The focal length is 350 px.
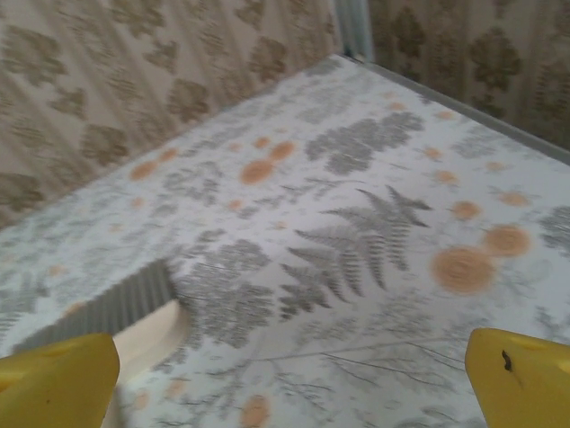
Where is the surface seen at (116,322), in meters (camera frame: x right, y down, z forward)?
(-0.148, 0.095, 0.307)

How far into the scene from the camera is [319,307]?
10.51 inches

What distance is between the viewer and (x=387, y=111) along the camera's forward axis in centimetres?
40.8

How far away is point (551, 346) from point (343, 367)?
172 millimetres

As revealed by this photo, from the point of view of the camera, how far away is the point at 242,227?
0.350 metres

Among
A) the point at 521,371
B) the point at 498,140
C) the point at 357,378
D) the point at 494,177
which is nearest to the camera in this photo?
the point at 521,371

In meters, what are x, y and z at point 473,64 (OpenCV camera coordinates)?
(0.219, -0.174, 0.402)

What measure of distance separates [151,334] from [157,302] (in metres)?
0.033

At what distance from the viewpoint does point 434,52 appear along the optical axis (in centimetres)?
45.1

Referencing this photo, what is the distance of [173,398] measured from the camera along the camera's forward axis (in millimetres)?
252

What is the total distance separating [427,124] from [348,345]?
25.1cm

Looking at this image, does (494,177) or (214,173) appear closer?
(494,177)

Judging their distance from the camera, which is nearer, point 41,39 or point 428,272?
point 428,272

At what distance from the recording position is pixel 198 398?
247 mm

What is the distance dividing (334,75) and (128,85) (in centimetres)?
29.3

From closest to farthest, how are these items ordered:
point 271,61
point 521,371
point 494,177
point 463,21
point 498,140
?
1. point 521,371
2. point 494,177
3. point 498,140
4. point 463,21
5. point 271,61

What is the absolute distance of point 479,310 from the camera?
0.230 m

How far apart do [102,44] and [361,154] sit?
36.3 cm

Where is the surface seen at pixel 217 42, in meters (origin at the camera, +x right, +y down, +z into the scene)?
(-0.099, -0.249, 0.509)

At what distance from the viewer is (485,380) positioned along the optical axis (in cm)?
8.6

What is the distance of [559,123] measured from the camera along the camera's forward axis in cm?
34.3

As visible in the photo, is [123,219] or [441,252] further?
[123,219]

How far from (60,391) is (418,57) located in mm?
537
